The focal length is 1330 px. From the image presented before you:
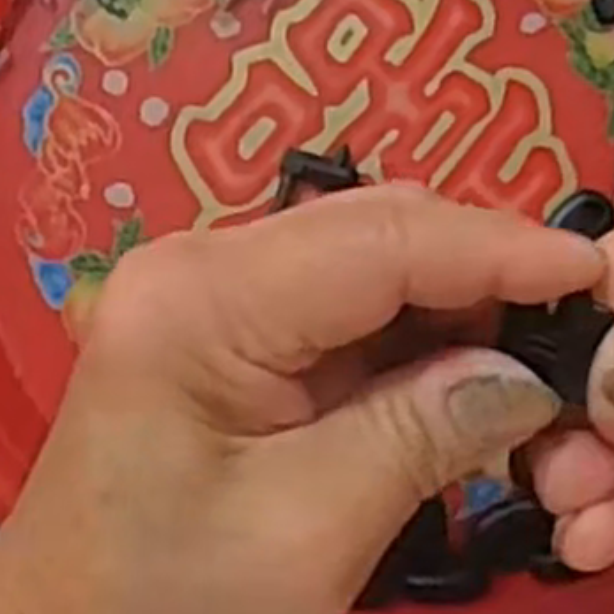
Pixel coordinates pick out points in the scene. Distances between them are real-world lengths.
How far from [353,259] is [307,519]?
4.2 centimetres

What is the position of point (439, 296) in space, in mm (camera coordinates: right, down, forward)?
(22, -2, 220)

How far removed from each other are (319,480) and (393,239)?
0.04 meters

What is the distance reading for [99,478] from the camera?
215mm

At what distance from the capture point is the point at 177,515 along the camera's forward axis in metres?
0.21

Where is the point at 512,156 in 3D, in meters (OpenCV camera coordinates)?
(0.053, -0.038, 0.338)

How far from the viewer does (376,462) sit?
224 mm

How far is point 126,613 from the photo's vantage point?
8.46 inches

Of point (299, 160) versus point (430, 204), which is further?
point (299, 160)

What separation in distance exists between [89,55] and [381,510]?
16.3 cm

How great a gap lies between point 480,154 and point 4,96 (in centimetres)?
12.0

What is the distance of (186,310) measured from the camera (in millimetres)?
212

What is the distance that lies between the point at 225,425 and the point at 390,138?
0.455ft

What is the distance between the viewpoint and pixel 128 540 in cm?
21.2

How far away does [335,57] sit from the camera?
13.31 inches

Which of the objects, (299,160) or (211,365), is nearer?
(211,365)

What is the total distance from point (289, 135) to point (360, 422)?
0.417 ft

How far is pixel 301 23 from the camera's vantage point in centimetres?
33.8

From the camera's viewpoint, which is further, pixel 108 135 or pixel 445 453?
pixel 108 135

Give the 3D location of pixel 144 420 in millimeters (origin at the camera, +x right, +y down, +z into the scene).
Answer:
(-25, 17, 213)

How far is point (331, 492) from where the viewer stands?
8.69 inches
